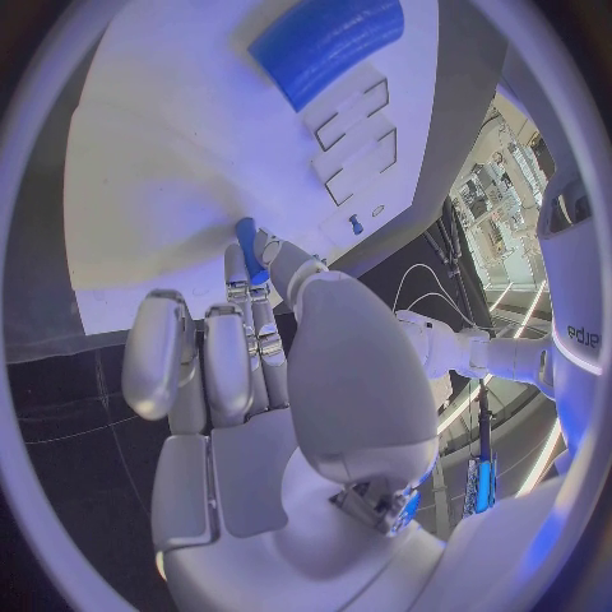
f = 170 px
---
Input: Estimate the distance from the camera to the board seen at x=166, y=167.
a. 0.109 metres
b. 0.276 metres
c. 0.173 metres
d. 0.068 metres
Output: d
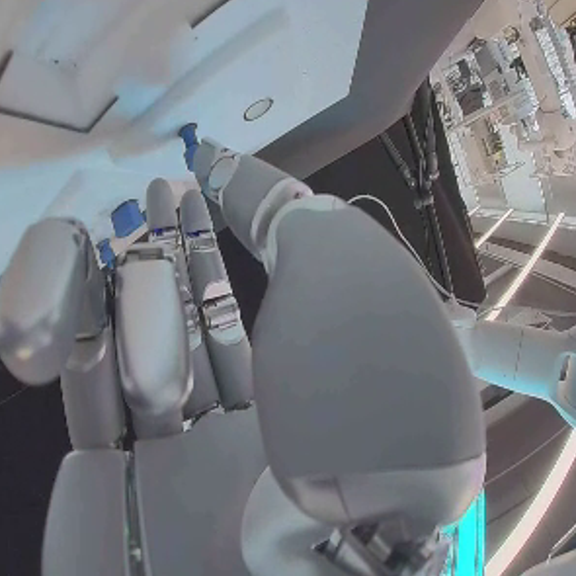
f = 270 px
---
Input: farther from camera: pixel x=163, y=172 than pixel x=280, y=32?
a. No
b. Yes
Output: b
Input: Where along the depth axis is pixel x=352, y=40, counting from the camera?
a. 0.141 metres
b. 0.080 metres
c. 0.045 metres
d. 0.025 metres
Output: a
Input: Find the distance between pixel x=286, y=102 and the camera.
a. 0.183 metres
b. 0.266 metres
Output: a
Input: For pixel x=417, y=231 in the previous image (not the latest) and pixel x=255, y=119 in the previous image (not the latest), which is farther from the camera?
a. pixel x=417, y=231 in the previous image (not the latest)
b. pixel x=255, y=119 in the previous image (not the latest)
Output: a
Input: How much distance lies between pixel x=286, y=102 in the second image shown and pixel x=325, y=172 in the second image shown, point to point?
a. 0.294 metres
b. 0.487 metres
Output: b
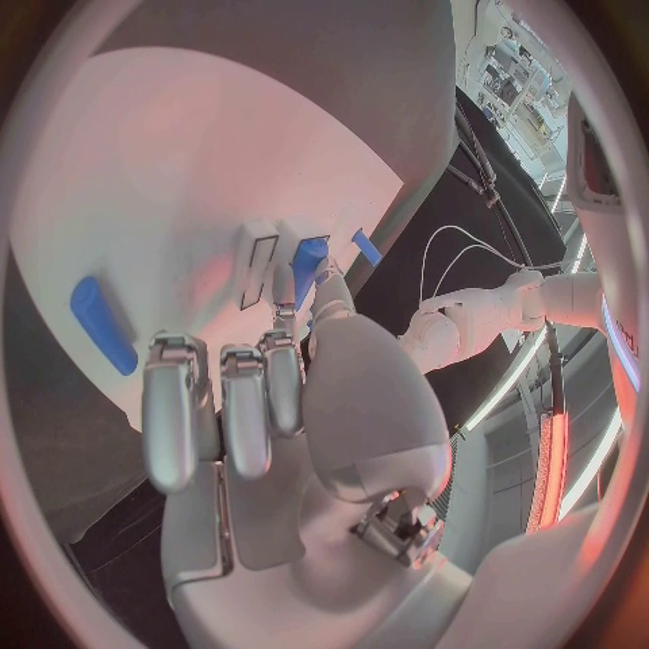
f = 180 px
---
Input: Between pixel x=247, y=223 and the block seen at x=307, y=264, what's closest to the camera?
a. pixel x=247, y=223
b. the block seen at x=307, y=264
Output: a
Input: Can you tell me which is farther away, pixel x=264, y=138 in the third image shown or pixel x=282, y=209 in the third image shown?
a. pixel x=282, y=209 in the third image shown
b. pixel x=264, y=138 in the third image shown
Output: a
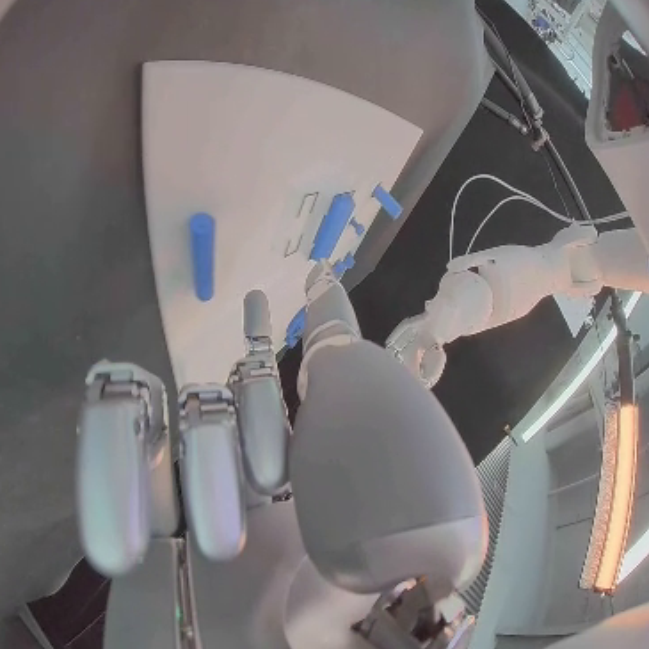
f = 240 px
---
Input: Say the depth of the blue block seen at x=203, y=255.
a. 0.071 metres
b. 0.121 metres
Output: b
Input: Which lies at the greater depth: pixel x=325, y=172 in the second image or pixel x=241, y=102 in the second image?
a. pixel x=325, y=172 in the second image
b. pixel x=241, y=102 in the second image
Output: a
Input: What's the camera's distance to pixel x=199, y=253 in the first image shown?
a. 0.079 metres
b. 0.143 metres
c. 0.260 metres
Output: b
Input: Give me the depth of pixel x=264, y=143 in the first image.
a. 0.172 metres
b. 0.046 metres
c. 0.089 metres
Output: c
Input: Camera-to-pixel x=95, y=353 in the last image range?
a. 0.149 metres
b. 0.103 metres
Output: b
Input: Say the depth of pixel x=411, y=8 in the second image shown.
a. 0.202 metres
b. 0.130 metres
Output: b
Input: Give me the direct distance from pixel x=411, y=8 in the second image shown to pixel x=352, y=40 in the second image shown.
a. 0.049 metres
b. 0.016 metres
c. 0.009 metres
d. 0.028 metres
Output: a
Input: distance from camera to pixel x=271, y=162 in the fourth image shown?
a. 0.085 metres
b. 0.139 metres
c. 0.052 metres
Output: b
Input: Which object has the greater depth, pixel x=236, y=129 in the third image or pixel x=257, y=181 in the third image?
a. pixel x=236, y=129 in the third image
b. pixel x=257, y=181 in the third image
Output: b
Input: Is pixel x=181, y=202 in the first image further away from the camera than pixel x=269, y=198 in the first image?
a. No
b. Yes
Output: a
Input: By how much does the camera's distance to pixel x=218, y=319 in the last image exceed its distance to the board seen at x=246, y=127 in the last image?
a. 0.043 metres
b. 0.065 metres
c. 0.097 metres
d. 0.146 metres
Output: c
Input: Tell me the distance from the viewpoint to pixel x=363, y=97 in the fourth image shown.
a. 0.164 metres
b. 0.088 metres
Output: a
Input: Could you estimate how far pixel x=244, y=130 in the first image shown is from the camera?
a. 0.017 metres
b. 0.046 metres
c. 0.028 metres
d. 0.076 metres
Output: d
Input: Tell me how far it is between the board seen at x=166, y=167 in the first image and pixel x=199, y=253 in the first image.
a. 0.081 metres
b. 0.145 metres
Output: a
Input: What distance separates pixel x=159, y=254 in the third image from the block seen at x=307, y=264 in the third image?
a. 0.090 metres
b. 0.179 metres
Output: a
